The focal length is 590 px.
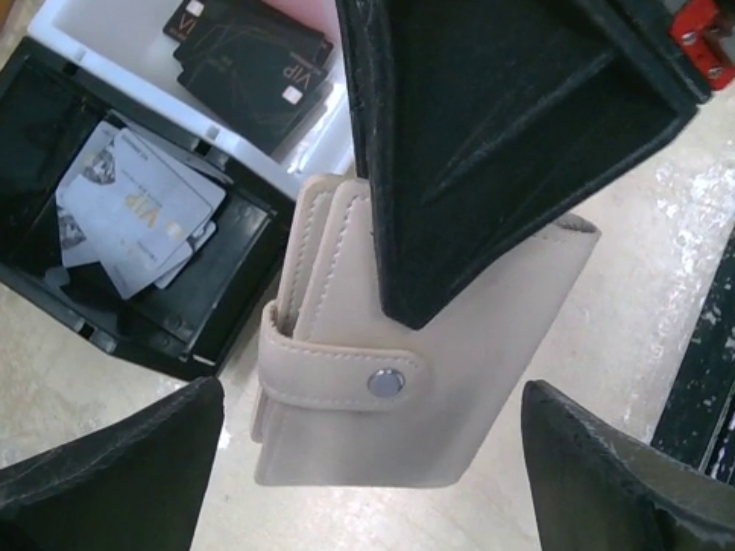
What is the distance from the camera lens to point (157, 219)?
0.387 meters

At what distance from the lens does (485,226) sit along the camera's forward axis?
0.134m

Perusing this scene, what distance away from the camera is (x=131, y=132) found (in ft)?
1.309

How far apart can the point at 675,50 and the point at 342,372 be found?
0.105 metres

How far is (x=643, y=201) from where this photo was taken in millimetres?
366

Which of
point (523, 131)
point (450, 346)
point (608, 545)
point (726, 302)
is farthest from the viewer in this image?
point (726, 302)

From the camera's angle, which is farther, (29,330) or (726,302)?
(29,330)

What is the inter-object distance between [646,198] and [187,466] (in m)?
0.335

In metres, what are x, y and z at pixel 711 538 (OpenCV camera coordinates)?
(0.037, 0.028, 0.060)

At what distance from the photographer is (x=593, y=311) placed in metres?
0.360

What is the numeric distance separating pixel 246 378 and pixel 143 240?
110mm

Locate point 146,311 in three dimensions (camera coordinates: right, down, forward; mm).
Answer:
(-141, 24, 386)

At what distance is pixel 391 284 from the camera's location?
0.140 m

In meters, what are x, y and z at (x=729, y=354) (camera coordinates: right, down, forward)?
(0.224, 0.049, 0.348)

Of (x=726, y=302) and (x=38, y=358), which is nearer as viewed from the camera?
(x=726, y=302)

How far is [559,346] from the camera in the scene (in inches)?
14.14

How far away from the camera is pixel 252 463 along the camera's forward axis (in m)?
0.371

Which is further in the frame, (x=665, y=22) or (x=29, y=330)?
(x=29, y=330)

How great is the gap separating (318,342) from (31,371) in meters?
0.322

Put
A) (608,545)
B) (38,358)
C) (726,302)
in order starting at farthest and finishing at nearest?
(38,358), (726,302), (608,545)

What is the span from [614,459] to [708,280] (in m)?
0.313

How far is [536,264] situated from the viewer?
15.2 cm

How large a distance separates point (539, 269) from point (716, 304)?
264 mm
